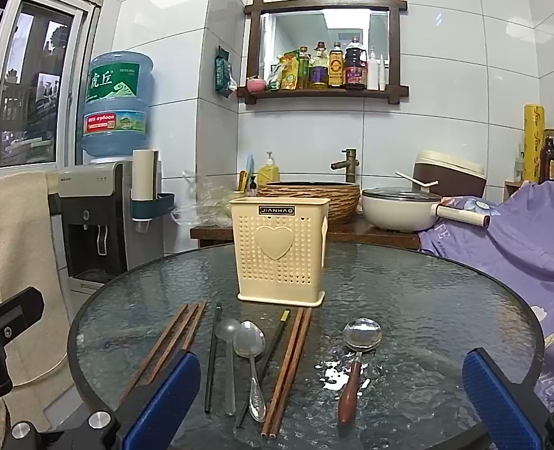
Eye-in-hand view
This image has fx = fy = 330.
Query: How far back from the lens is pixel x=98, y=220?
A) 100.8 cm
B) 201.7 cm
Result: A
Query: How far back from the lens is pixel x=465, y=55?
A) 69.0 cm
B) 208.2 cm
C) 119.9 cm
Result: C
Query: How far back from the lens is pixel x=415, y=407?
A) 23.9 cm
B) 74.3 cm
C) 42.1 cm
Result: A
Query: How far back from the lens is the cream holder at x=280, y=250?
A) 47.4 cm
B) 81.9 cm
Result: A
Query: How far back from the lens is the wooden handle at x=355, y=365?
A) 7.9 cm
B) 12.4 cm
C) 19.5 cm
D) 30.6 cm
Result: D
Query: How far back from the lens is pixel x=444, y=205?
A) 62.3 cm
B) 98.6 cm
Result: B
